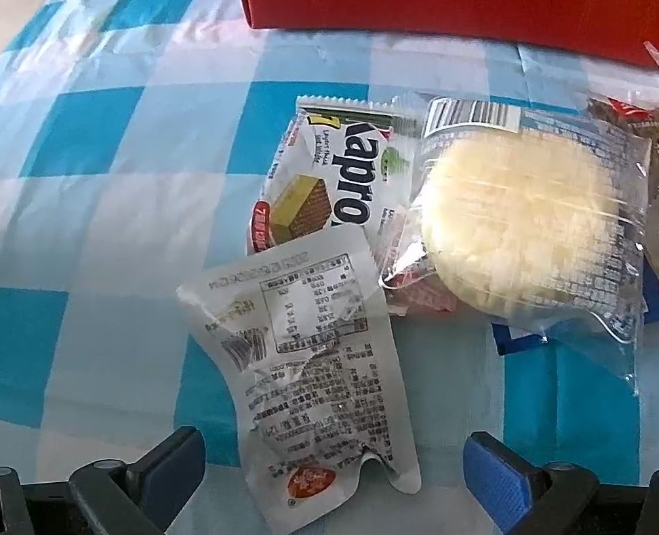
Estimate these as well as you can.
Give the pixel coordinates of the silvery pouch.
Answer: (312, 367)
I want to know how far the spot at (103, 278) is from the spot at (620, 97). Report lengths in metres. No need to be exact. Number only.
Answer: 0.26
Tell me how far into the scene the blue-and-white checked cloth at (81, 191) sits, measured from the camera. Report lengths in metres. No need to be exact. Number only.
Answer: 0.21
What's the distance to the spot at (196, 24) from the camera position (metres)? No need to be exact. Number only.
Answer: 0.26
